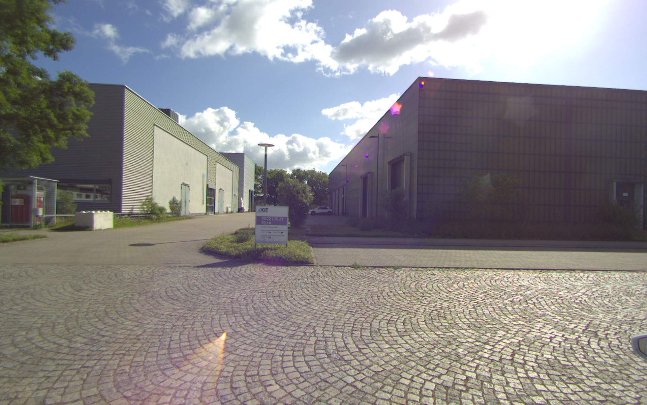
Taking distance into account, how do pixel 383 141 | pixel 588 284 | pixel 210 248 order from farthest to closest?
pixel 383 141 → pixel 210 248 → pixel 588 284

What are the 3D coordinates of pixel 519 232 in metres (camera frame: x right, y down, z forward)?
(9.84, 1.33, 16.84)

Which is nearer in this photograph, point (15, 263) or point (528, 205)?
point (15, 263)

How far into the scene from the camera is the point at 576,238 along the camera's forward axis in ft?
50.7

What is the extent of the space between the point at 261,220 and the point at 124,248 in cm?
386

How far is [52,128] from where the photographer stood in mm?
12554

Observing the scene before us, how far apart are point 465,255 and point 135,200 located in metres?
22.8

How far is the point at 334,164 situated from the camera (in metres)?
73.9

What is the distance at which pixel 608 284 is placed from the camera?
21.5 feet

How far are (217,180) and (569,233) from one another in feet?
142

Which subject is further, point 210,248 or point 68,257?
point 210,248

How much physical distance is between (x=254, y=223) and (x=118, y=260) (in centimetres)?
329

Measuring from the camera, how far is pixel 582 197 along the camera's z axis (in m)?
24.7

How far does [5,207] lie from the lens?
16083 mm

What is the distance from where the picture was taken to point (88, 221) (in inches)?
589

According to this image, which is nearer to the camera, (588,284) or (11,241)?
(588,284)

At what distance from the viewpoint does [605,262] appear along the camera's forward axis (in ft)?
29.9

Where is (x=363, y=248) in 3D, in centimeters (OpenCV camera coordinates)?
(122, 134, 1071)

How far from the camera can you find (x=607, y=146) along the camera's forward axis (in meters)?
24.9

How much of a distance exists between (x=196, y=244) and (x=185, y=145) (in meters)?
27.5

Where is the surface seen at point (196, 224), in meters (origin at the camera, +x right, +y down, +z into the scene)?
(-7.41, 1.05, 18.96)

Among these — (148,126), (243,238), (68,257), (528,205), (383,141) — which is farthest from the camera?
(383,141)

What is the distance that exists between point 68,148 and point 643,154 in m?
41.0
